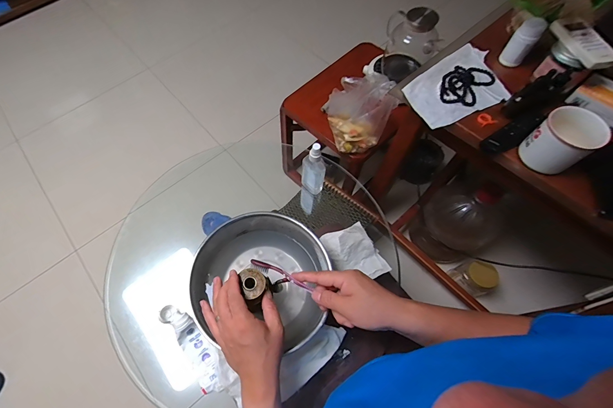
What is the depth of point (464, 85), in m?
0.674
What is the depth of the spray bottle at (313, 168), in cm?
61.6
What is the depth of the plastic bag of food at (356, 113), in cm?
85.9
